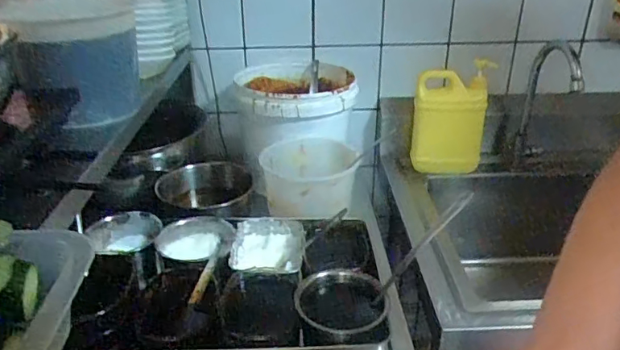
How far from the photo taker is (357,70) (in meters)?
1.13

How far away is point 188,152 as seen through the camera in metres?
1.00

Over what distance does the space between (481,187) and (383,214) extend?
24.7cm

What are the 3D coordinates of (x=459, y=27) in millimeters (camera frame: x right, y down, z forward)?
(343, -339, 1168)

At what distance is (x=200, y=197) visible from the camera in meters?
1.00

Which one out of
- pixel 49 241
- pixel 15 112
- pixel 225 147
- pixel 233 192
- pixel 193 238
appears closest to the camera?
pixel 49 241

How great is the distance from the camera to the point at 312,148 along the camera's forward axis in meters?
0.95

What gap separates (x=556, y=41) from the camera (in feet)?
3.58

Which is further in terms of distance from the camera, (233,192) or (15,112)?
(233,192)

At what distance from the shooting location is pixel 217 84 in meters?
1.24

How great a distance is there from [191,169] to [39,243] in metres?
0.67

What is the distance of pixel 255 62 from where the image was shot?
1.21m

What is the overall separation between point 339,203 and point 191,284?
11.46 inches

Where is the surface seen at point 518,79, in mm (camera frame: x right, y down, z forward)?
(445, -204, 1089)

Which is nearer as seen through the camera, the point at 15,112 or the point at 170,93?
the point at 15,112

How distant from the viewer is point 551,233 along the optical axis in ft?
3.96

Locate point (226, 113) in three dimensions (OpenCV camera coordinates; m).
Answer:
(-0.200, -0.148, 1.219)

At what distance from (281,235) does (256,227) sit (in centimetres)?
4.4

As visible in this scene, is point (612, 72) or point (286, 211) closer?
point (286, 211)

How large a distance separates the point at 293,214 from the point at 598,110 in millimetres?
762

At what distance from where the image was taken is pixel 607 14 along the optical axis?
110.3 centimetres

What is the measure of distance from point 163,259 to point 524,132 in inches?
32.70

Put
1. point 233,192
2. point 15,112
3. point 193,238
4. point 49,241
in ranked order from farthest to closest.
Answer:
point 233,192, point 193,238, point 15,112, point 49,241
